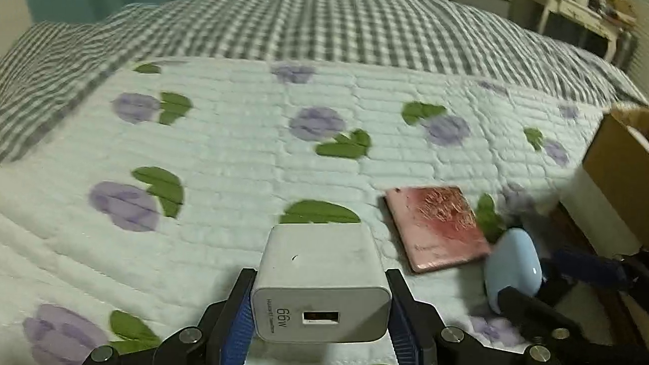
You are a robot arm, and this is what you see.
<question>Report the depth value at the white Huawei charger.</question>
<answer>0.098 metres</answer>
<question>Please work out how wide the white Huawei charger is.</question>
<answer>0.044 metres</answer>
